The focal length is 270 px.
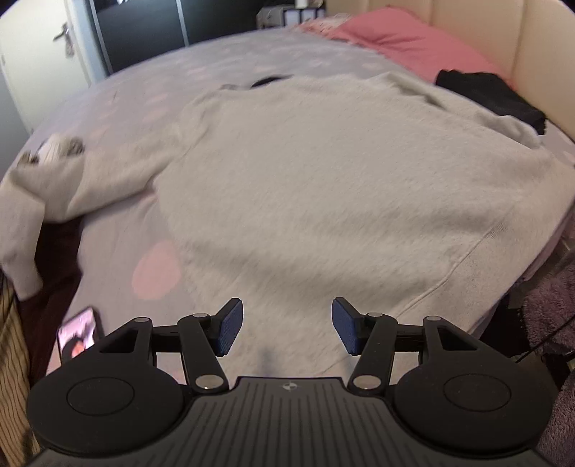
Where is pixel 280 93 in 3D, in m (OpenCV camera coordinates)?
(-0.019, -0.312, 0.512)

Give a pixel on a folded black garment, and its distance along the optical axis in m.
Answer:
(492, 96), 0.400 m

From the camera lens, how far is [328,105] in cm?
46.8

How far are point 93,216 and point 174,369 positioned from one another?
26.9cm

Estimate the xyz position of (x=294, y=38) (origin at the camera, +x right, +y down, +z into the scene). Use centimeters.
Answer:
(2.1, -96.2, 102.2)

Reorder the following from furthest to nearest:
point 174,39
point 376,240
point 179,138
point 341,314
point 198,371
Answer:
point 174,39 → point 179,138 → point 376,240 → point 341,314 → point 198,371

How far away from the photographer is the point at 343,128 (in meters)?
0.411

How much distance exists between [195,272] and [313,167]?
20.3 cm

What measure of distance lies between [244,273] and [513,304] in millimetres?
399

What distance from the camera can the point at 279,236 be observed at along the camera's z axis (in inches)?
11.04

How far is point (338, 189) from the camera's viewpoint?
0.320 metres

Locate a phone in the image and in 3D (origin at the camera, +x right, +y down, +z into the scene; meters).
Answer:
(79,337), at (-0.227, 0.105, 0.210)

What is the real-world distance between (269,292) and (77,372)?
197mm

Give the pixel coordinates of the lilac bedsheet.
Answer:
[143,119]

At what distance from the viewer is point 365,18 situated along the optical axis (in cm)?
85.1

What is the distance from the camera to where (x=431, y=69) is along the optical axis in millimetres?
643

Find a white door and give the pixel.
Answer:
(40,46)

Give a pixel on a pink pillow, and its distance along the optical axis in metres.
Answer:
(406,46), 0.725 metres

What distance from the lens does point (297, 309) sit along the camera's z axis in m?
0.232

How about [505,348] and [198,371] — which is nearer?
[198,371]

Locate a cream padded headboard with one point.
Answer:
[503,32]

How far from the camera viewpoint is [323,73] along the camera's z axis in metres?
0.628
